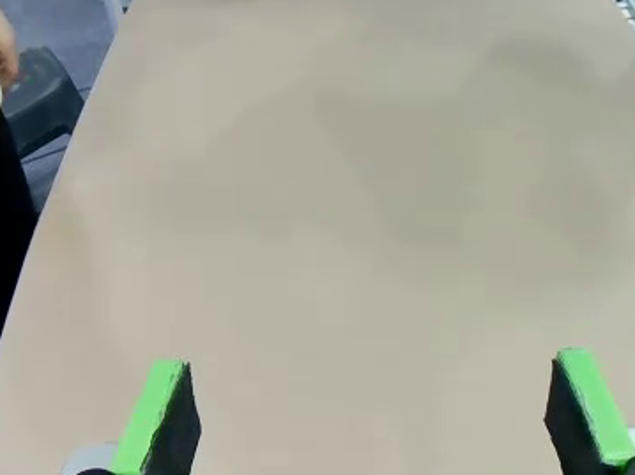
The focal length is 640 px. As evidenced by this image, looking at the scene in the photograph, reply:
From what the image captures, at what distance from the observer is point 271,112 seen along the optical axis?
59.8cm

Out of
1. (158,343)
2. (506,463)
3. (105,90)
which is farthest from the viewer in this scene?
(105,90)

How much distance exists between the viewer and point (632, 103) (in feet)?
1.856

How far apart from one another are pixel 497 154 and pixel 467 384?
21.9 cm

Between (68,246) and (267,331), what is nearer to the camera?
(267,331)

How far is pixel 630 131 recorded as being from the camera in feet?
1.773

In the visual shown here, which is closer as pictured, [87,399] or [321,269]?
[87,399]

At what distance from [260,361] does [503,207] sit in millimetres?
226

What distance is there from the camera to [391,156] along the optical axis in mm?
547

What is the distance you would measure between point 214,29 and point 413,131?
279 mm

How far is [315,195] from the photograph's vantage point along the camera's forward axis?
528 mm

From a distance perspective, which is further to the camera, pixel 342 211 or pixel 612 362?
pixel 342 211

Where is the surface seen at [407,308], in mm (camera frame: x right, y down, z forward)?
(64, 51, 454)

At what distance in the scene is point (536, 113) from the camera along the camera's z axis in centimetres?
56.5

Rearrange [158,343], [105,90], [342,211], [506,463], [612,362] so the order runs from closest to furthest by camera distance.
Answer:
1. [506,463]
2. [612,362]
3. [158,343]
4. [342,211]
5. [105,90]

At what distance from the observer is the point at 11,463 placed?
0.401 meters

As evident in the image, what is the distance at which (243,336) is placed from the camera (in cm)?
45.3

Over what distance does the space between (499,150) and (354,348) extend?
8.87 inches

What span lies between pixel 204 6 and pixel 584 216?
0.500 metres

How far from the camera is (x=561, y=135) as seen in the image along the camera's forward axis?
545 mm

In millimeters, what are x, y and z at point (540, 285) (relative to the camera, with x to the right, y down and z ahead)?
(163, 37, 454)

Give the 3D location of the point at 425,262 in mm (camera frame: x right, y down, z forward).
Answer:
(80, 19, 477)

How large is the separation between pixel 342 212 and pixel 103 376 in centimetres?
22.4
